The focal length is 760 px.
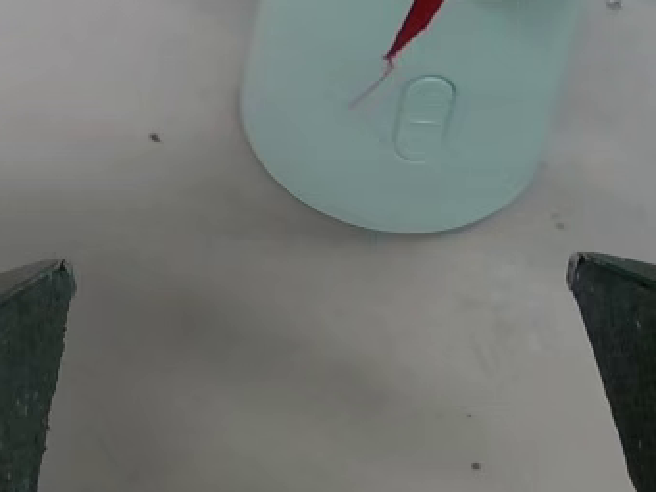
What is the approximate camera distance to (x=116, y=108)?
193 millimetres

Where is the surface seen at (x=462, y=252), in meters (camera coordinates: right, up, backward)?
(0.031, -0.001, -0.178)

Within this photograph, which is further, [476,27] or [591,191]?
[591,191]

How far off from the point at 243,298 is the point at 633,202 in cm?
10.2

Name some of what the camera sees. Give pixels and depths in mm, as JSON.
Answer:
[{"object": "oval switch", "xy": [420, 120], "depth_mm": 158}]

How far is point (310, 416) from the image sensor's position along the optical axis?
0.483 feet

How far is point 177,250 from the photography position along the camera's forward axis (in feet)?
0.55

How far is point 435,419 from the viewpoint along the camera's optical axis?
15.0 cm

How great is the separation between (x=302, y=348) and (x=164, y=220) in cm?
4.6

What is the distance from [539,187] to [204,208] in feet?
0.28

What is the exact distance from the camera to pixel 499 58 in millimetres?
152

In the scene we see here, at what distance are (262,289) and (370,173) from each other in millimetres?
35

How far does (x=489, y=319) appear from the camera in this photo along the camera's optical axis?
0.17 meters

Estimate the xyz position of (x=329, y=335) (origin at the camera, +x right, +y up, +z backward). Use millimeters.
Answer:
(0, -19, -160)

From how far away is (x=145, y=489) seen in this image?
0.13 m

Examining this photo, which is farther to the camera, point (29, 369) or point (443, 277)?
point (443, 277)

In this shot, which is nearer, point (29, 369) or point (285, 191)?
point (29, 369)

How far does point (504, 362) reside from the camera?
6.32 inches
